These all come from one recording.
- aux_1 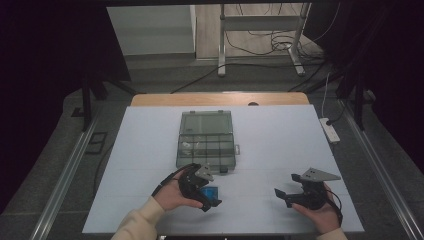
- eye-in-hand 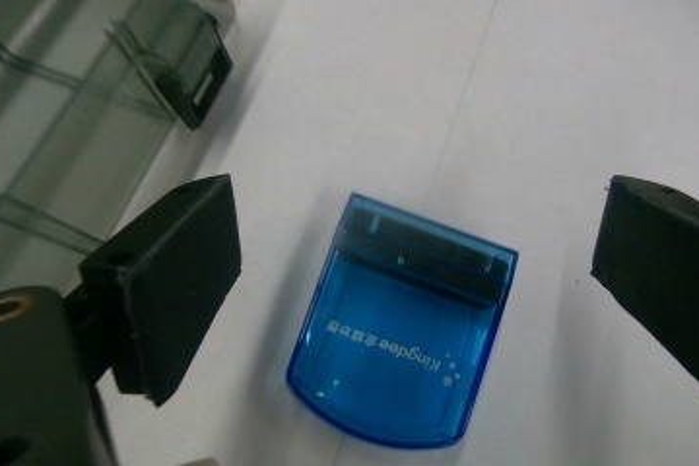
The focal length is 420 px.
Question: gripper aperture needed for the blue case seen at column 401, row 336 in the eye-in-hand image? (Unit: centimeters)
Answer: ~4.9 centimeters

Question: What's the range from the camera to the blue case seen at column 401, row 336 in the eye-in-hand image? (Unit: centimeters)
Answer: ~11.0 centimeters

